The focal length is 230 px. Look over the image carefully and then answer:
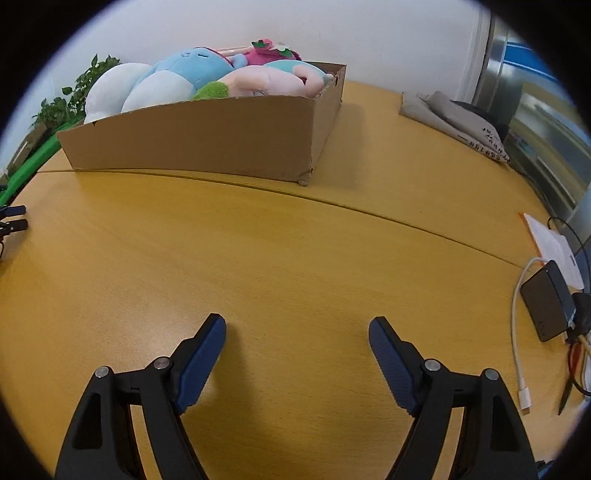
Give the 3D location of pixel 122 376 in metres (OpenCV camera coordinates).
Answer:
(-0.065, 0.045, 0.056)

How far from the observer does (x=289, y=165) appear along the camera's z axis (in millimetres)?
185

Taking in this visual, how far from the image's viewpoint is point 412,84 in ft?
1.898

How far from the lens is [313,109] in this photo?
142mm

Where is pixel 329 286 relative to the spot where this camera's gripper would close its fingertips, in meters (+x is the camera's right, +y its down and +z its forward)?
(0.018, -0.018, 0.006)

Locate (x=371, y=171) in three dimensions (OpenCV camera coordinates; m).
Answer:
(0.078, -0.089, 0.219)

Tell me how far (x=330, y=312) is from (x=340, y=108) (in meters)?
0.403

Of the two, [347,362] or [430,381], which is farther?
[347,362]

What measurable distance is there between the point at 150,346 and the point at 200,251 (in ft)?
0.236

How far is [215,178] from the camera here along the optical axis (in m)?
0.199

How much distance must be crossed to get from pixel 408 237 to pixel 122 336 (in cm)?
21.4

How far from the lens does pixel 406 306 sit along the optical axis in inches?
5.03

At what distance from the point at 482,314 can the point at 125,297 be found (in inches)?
10.05

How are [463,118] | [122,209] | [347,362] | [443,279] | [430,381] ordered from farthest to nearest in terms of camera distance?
[463,118], [122,209], [443,279], [347,362], [430,381]

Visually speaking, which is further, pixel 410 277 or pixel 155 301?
pixel 410 277

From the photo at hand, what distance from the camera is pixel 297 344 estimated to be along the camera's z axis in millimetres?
112

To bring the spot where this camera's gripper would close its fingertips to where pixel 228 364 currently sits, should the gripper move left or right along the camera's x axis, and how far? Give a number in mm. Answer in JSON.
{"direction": "left", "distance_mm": 37}

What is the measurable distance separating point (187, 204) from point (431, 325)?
20.5 cm

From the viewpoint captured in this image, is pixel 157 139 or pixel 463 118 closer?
pixel 157 139

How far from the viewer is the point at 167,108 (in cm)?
15.3

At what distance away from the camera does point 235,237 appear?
0.506ft

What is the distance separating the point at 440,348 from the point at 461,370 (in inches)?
0.92

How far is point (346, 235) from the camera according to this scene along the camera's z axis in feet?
0.526

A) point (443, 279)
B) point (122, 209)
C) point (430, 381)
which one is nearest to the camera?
point (430, 381)

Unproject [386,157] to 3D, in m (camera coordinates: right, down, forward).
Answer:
(0.109, -0.121, 0.245)

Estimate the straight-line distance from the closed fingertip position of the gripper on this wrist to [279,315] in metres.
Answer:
0.014

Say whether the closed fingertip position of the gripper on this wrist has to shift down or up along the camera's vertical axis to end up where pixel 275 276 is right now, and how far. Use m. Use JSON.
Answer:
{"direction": "up", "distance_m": 0.024}
